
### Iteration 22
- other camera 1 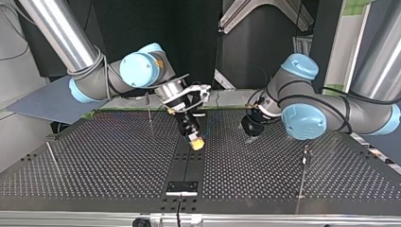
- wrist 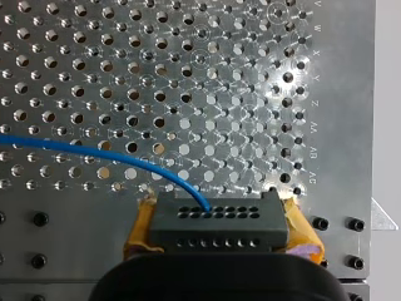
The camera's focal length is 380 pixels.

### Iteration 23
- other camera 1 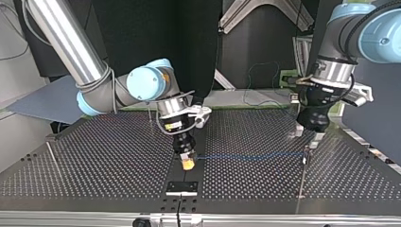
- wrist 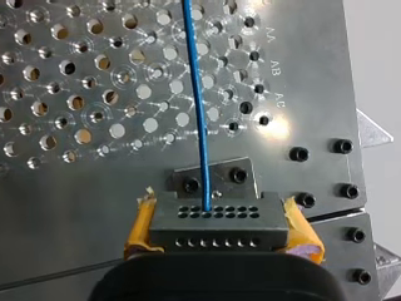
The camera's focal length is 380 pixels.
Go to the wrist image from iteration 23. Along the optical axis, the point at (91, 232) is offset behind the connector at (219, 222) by 12 centimetres.
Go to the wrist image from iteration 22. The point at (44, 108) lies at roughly 28 centimetres from the camera.
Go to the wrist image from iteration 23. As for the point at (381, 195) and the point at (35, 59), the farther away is the point at (381, 195).
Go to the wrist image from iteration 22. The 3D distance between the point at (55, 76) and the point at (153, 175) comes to 10 centimetres.
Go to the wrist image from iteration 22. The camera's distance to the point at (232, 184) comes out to 29 centimetres.
